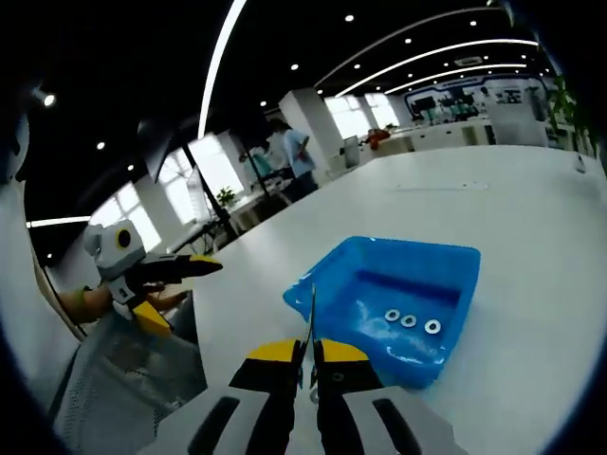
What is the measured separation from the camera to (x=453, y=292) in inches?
6.16

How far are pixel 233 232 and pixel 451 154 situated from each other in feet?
3.48

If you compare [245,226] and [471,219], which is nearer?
[471,219]

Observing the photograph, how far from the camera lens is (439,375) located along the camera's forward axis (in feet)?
0.34

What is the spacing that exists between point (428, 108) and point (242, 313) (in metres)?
5.29

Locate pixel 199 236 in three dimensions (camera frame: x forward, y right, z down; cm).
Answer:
(73.5, -43.3, -2.1)

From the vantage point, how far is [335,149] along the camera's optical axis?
373.1 centimetres

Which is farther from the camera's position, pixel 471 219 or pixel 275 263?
pixel 275 263

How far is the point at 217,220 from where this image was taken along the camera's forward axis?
0.78 m

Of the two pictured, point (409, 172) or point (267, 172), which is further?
point (267, 172)

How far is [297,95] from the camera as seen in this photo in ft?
10.37

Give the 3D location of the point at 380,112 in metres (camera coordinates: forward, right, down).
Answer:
(4.785, 2.238, -3.875)

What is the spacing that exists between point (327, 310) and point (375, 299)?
57mm

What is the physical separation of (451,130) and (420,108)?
2844 millimetres

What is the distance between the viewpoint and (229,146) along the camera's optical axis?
12.321 feet

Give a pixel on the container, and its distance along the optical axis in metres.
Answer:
[379,285], 0.226 metres

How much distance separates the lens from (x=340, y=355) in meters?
0.08

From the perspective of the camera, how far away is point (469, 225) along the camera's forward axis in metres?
0.23

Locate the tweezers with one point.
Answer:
(312, 323)
